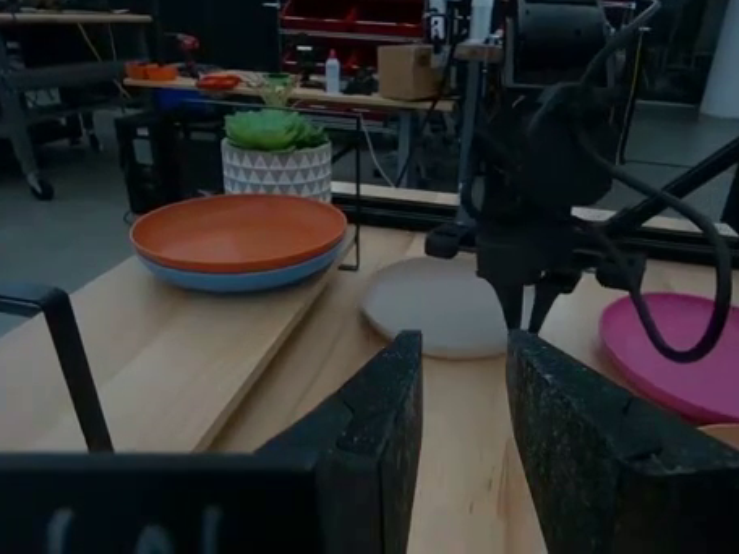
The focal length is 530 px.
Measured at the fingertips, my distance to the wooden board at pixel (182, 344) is 33.9 cm.
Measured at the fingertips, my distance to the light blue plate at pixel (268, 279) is 36.7 cm.
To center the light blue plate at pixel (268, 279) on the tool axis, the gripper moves 14.5 cm left and 10.7 cm down.
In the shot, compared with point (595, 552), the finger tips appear higher.
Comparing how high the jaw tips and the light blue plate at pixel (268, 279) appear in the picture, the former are lower.
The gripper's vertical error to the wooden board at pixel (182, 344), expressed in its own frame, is 13.1 cm down.
